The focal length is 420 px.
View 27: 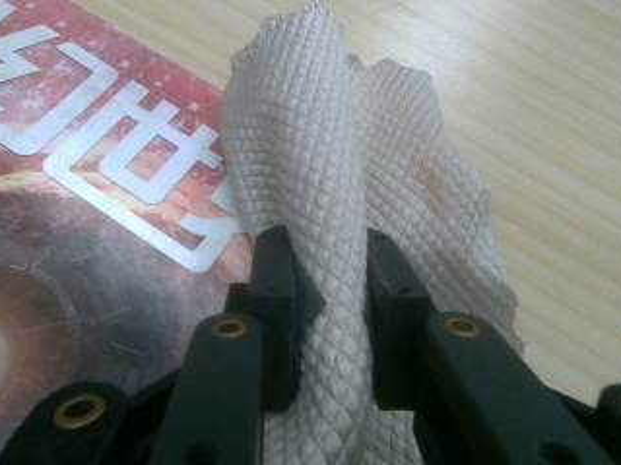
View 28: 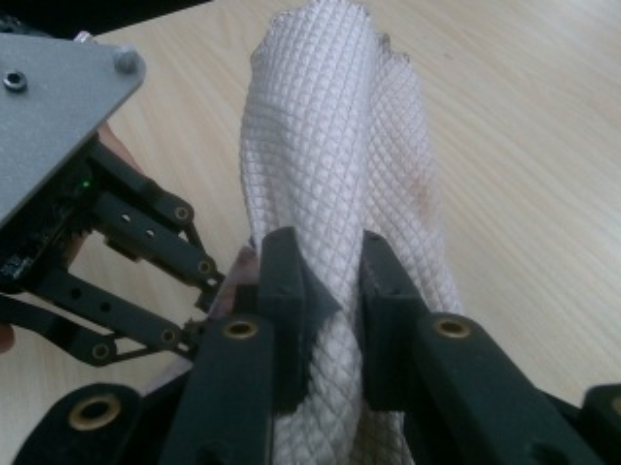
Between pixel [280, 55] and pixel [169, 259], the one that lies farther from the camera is pixel [169, 259].
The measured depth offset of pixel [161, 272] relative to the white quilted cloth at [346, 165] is 6 in.
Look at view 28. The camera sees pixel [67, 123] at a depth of 4 in.
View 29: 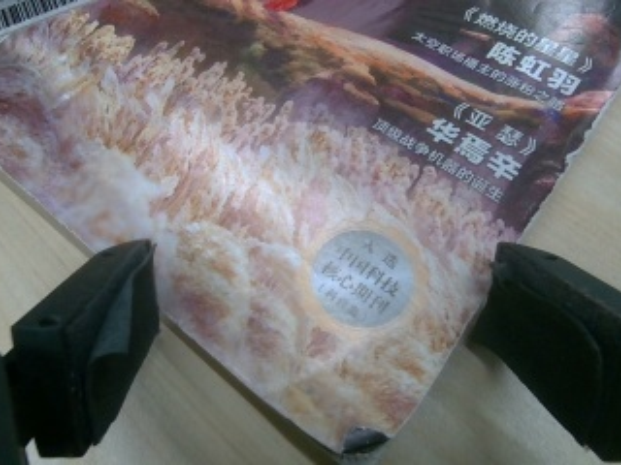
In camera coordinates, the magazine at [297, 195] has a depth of 4 in.
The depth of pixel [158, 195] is 4 in.
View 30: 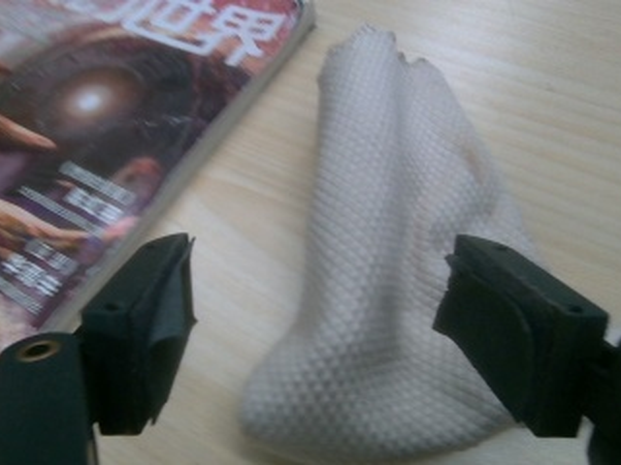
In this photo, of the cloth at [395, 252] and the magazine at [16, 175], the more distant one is the magazine.
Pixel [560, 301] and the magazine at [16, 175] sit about 8 in from each other.
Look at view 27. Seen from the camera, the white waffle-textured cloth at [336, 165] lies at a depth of 3 in.
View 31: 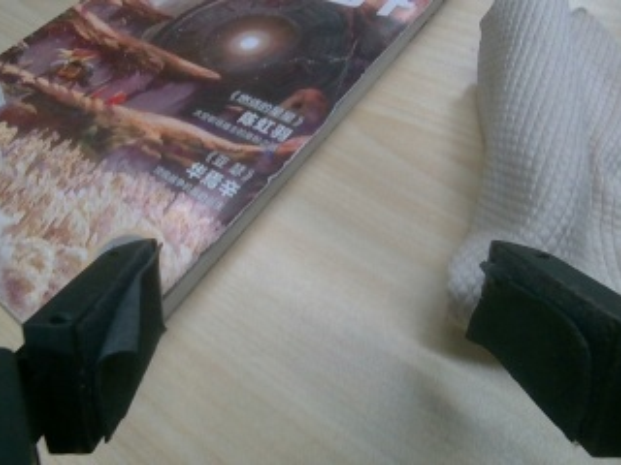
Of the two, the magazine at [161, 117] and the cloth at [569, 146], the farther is the magazine.
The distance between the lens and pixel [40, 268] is 6 in.
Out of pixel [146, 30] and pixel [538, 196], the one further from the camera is pixel [146, 30].
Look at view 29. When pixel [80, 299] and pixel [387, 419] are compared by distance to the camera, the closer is pixel [80, 299].
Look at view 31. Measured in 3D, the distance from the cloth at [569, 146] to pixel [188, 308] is 5 in.
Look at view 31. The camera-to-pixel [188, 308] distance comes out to 6 in.
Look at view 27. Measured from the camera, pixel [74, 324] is 4 in away.
